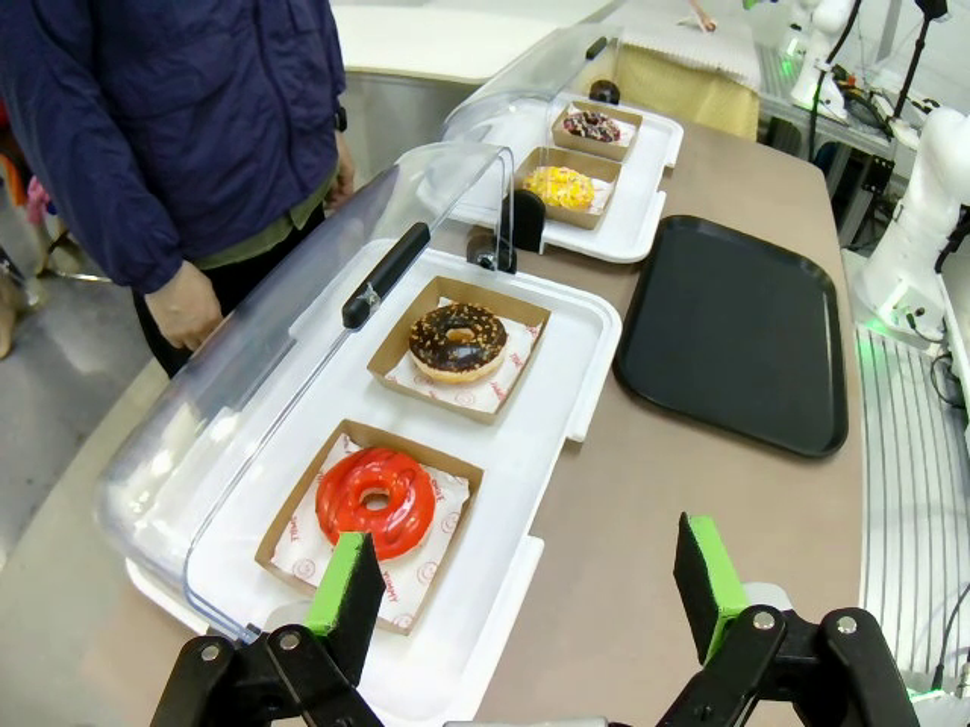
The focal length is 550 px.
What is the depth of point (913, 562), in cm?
53.3
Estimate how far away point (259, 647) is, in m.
0.098
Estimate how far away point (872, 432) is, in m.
0.658
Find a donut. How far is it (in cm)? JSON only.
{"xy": [375, 470], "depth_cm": 41.0}
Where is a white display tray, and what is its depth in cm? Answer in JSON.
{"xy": [622, 238], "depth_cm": 67.0}
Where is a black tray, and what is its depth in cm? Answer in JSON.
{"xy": [732, 341], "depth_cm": 57.3}
